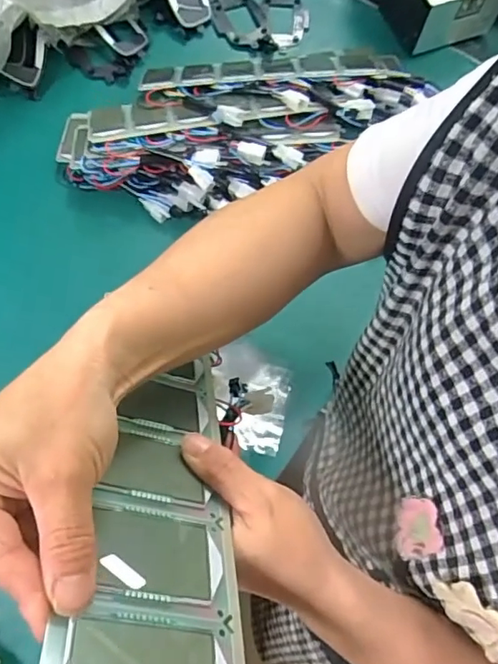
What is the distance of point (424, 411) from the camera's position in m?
0.307

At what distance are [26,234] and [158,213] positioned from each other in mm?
166

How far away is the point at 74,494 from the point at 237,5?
2.524ft

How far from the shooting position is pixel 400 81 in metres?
0.678

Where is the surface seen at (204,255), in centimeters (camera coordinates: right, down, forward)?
(-2.5, -4.2, 29.2)

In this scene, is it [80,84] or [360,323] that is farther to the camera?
[80,84]

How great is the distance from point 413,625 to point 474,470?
0.289 feet

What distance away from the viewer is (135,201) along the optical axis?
64.4 cm

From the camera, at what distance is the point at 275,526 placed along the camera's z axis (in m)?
0.262

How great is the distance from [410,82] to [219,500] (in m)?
0.605

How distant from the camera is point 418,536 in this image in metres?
0.313

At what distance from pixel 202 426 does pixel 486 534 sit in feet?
0.515

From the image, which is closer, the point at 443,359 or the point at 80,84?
the point at 443,359

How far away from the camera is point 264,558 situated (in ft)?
0.849

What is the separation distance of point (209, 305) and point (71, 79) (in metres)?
0.565

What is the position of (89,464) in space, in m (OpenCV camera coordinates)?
(-0.063, 0.052, 0.207)

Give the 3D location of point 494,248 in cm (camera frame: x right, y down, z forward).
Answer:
(11.7, -4.0, 26.6)

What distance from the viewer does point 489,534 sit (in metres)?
0.268

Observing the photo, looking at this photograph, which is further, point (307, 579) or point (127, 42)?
point (127, 42)

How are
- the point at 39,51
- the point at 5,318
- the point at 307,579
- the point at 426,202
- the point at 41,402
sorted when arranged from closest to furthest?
the point at 41,402
the point at 307,579
the point at 426,202
the point at 5,318
the point at 39,51

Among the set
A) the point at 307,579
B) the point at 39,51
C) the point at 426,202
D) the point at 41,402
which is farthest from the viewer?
the point at 39,51

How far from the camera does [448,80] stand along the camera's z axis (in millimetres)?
777

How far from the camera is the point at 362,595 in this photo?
0.275 m
